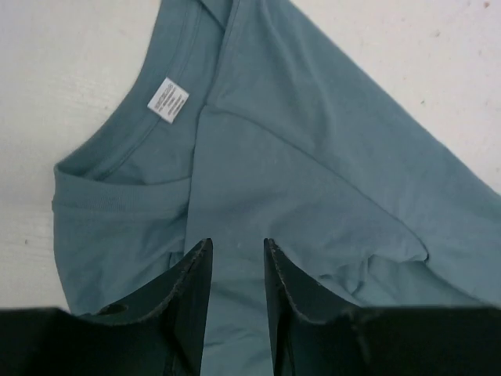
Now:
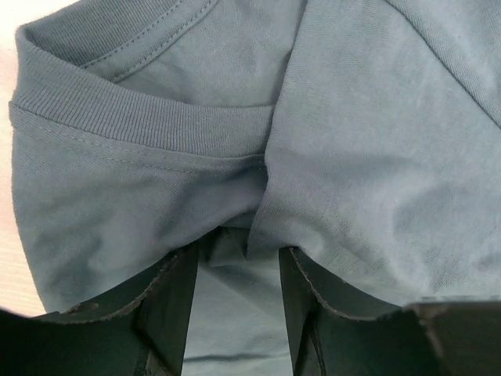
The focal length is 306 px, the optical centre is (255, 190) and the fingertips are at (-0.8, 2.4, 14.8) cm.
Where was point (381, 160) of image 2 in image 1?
[259, 197]
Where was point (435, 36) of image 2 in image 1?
[272, 127]
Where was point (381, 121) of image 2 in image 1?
[255, 175]
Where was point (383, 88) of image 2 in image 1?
[251, 157]
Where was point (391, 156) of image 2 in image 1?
[266, 193]
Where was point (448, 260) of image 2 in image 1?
[304, 248]
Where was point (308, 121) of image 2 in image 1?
[211, 182]
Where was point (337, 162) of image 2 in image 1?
[233, 202]
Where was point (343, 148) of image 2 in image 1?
[234, 194]
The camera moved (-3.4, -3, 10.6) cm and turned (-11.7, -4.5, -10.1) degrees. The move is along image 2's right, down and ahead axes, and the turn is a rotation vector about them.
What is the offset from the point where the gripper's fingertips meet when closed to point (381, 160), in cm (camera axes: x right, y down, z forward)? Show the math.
In image 1: (259, 197)
Lens distortion: small
With the camera's turn undone = (259, 197) rotated by (11.7, 4.5, 10.1) degrees = (288, 137)
Parallax in x = 288 - 381 = -93 px
Pixels from centre = 288 - 255 = 33 px
Depth = (focal length * move right - pixels from centre * move ahead) / parallax = (306 * (-3.4) - 33 * 10.6) / (-93) = (-1040.4 - 349.8) / (-93) = -1390.2 / (-93) = 14.9 cm
Right of the camera = (x - centre x) * depth / focal length = (381 - 255) * 14.9 / 306 = 6.1 cm
Down from the camera = (y - centre y) * depth / focal length = (160 - 190) * 14.9 / 306 = -1.5 cm
From the fingertips = (right, down, depth) - fingertips = (6.1, -1.5, 14.9) - (-0.8, 2.4, 14.8) = (6.9, -3.9, 0.1) cm
Between the fingers? no
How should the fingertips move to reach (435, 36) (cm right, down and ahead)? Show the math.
In image 1: (272, 127)
Lens distortion: small
With the camera's turn undone = (272, 127) rotated by (11.7, 4.5, 10.1) degrees = (316, 64)
Parallax in x = 316 - 435 = -119 px
Pixels from centre = 316 - 255 = 61 px
Depth = (focal length * move right - pixels from centre * move ahead) / parallax = (306 * (-3.4) - 61 * 10.6) / (-119) = (-1040.4 - 646.6) / (-119) = -1687 / (-119) = 14.2 cm
Right of the camera: about 8.5 cm
Down from the camera: about -7.2 cm
From the fingertips = (right, down, depth) - fingertips = (8.5, -7.2, 14.2) - (-0.8, 2.4, 14.8) = (9.3, -9.6, -0.6) cm
Between the fingers? no
